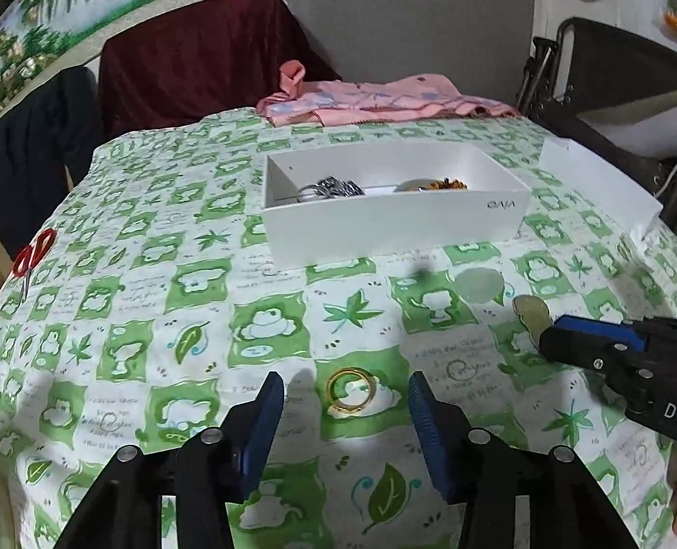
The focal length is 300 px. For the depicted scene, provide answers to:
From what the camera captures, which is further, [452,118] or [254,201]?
[452,118]

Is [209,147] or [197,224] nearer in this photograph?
[197,224]

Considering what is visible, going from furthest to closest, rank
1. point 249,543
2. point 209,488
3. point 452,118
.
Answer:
point 452,118
point 249,543
point 209,488

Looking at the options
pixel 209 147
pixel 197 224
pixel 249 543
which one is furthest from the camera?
pixel 209 147

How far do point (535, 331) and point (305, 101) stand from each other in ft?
1.65

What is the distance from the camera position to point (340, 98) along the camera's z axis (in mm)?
480

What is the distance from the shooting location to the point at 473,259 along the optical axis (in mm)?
190

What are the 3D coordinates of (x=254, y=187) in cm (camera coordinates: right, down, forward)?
(-7.9, -8.4, 27.0)

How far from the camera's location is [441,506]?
8.4 centimetres

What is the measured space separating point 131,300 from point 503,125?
617 millimetres

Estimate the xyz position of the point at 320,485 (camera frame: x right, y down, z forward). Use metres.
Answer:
(-0.008, 0.082, 0.096)

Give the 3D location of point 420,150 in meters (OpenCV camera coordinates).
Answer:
(0.070, -0.110, 0.241)

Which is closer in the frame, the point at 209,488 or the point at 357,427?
the point at 209,488

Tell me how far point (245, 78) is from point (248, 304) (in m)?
0.55

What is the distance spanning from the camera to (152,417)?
11.6 centimetres

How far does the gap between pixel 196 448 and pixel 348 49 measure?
2.887 ft

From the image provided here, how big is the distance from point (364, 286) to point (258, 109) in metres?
0.46

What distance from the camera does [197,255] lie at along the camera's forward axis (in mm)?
201

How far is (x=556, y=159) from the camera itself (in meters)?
0.29

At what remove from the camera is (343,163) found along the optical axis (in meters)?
0.24

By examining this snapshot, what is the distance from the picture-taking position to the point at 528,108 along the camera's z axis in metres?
0.64

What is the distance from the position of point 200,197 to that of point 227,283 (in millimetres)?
139

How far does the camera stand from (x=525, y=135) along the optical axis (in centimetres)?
43.0
